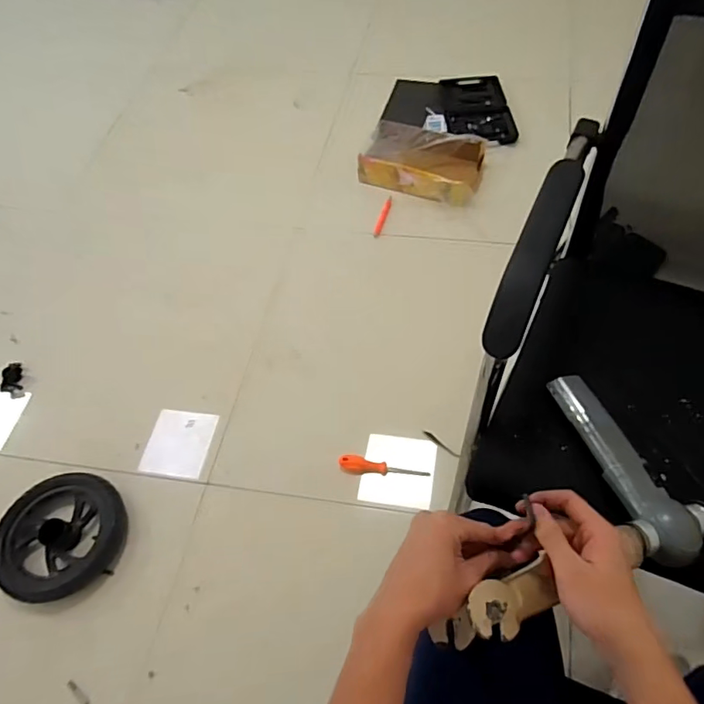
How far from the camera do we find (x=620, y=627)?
1.142 ft

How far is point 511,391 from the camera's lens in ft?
2.368

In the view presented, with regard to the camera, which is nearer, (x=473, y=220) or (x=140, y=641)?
(x=140, y=641)

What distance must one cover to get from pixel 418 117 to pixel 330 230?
0.513 meters

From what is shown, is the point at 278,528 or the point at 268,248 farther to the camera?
the point at 268,248

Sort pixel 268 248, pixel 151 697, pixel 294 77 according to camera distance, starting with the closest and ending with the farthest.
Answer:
pixel 151 697, pixel 268 248, pixel 294 77

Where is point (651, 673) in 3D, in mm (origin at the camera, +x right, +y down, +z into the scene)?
(207, 222, 329)

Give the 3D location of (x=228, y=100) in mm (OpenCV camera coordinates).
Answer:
(-420, -874, 1942)

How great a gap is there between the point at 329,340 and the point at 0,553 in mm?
822

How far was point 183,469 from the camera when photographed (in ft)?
4.023

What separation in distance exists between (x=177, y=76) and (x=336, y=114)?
2.269 ft

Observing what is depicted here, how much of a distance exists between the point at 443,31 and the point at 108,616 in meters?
2.182

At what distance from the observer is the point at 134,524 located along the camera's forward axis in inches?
45.24

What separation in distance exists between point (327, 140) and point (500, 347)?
140.5 centimetres

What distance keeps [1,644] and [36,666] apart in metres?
0.096

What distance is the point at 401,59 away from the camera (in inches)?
76.70

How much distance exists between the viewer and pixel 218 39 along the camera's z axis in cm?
214.0

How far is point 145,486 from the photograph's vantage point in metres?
1.179

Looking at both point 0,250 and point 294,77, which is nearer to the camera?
point 0,250

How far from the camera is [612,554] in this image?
0.376 meters

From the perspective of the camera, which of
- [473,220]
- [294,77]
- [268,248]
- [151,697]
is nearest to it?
[151,697]

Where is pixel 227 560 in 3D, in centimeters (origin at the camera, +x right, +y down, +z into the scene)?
(-25.3, 43.6, 108.9)

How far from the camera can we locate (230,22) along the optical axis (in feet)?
7.169
